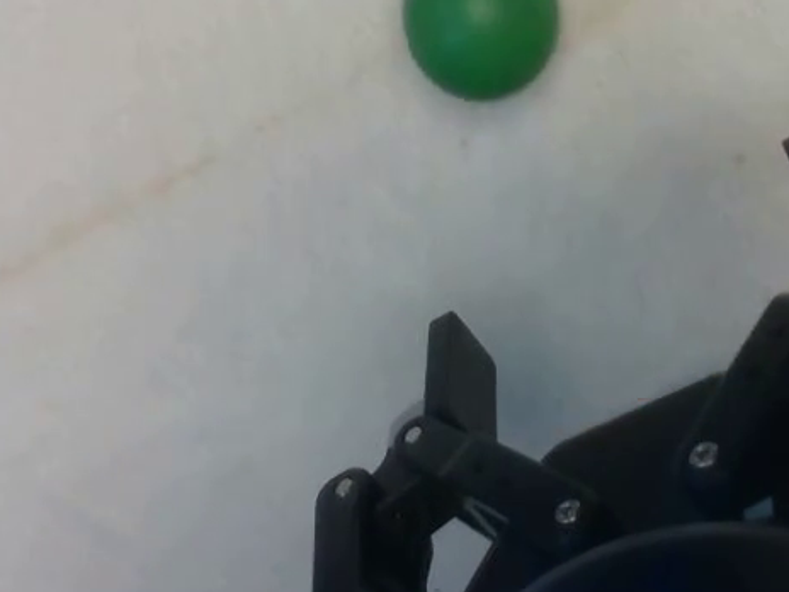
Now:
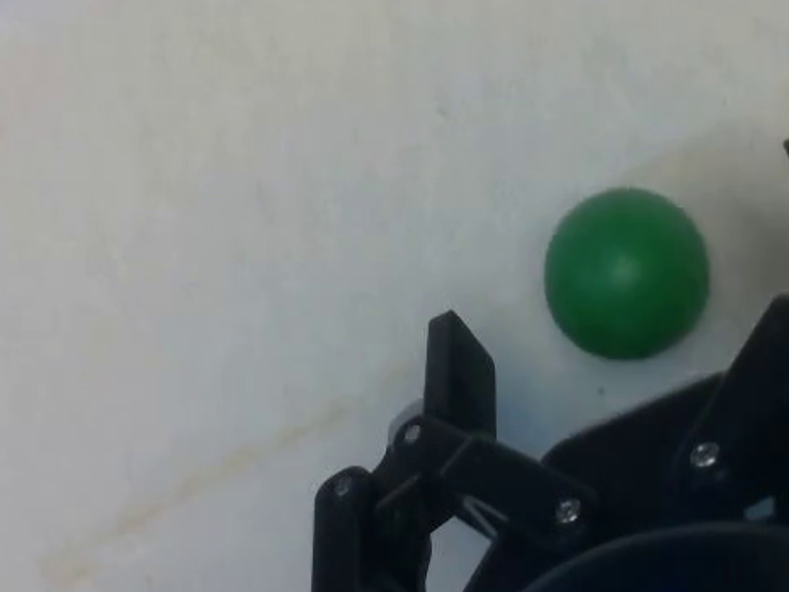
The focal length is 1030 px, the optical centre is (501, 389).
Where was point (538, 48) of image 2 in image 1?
out of view
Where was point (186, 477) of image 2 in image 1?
[55, 235]
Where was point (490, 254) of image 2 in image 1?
[352, 7]
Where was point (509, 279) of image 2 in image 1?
[371, 34]
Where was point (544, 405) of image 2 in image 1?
[407, 165]
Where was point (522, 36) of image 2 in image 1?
out of view
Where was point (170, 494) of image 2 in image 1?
[41, 252]
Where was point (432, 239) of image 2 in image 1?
out of view
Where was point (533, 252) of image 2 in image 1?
[394, 6]
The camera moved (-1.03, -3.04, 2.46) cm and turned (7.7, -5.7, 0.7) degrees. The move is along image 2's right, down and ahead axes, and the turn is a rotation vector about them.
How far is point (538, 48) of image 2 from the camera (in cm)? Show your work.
Match in image 1: out of view, so can't triangulate
Depth by eye ≈ 26.8 cm
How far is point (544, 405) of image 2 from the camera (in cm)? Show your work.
Match in image 1: (407, 165)
Lens distortion: small
With the camera's turn undone = (407, 165) rotated by (-7.7, 5.7, -0.7) degrees = (509, 308)
Shift in y = 308 − 405 = -97 px
Pixels from centre = 308 − 389 = -81 px
Depth = (focal length × move down − pixels from centre × move ahead) / shift = (1030 × (-3.04) − (-81) × 2.46) / (-97) = (-3131.2 − (-199.26)) / (-97) = -2931.94 / (-97) = 30.2 cm
